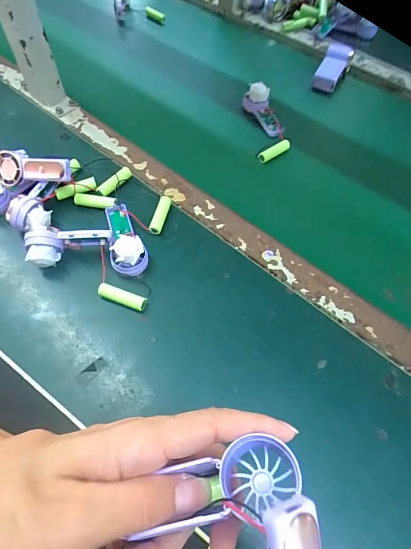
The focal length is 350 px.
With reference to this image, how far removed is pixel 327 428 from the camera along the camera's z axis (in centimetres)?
31.7

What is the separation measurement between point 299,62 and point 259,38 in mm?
98

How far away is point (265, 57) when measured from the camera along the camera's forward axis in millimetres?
695

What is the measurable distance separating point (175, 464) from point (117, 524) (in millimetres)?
36

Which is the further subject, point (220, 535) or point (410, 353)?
point (410, 353)

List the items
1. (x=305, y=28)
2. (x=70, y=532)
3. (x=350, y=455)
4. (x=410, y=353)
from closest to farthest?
(x=70, y=532) < (x=350, y=455) < (x=410, y=353) < (x=305, y=28)

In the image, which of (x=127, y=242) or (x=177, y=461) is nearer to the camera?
(x=177, y=461)

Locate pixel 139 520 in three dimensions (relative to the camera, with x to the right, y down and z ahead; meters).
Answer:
(-0.030, 0.113, 0.160)

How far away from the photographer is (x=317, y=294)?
0.38 metres

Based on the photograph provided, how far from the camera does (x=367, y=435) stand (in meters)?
0.31

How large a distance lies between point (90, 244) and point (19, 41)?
0.32 meters

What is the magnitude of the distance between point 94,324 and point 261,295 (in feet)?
0.59

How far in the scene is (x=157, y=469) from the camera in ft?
0.58

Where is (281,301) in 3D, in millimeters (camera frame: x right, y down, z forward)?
(82, 29, 374)

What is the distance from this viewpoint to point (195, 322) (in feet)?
1.18

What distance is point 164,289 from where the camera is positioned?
378 millimetres

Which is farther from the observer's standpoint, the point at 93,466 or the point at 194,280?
the point at 194,280

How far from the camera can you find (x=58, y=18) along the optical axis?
31.76 inches

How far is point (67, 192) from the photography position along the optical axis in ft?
1.46

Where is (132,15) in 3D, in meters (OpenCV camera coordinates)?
(-0.150, -0.532, 0.713)

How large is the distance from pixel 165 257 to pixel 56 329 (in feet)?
0.45

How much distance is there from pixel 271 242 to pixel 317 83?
324 millimetres

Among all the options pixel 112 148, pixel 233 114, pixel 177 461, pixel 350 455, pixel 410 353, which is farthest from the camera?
pixel 233 114
